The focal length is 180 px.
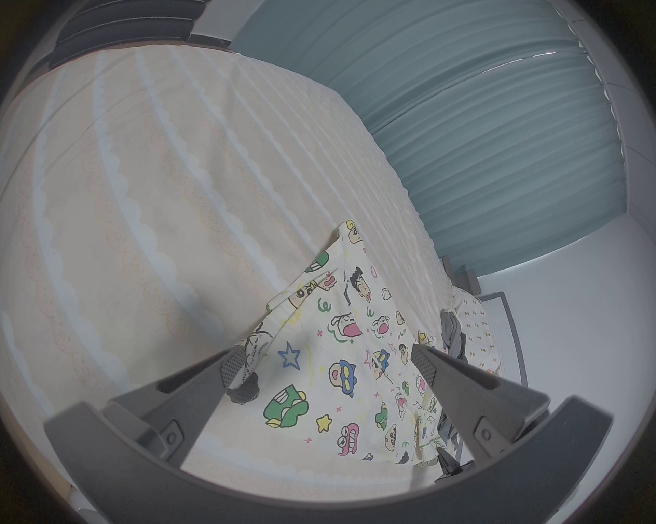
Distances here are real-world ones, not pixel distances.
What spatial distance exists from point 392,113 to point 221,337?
1485 millimetres

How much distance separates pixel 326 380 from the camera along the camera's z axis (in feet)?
0.535

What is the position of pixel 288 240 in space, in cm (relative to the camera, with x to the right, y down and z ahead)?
(-4.6, -2.6, 21.2)

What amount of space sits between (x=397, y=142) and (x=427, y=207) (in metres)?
0.576

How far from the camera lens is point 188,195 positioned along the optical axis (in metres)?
0.136

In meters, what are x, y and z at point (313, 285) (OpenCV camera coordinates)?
(-0.016, 0.027, 0.198)

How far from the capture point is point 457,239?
54.25 inches

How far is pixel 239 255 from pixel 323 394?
0.164 m

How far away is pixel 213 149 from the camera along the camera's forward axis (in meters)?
0.166

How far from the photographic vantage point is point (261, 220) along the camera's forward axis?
191 mm

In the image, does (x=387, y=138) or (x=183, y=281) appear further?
(x=387, y=138)

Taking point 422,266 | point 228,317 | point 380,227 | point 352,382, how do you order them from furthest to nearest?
point 422,266
point 380,227
point 352,382
point 228,317

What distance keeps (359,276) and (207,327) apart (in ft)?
0.771

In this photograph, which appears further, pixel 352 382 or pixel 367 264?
pixel 367 264

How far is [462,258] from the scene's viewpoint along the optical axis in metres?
1.497

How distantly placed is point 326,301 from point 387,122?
138.7cm

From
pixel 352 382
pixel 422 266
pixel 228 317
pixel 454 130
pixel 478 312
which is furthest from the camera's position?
pixel 478 312

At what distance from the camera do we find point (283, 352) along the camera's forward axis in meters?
0.139

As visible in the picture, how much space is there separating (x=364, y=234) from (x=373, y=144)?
2.652 feet

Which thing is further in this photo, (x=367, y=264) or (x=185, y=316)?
(x=367, y=264)

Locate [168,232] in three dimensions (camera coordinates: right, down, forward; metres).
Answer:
(-0.131, -0.024, 0.116)

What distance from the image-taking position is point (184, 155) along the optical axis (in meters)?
0.138

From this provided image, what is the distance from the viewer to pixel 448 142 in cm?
94.4
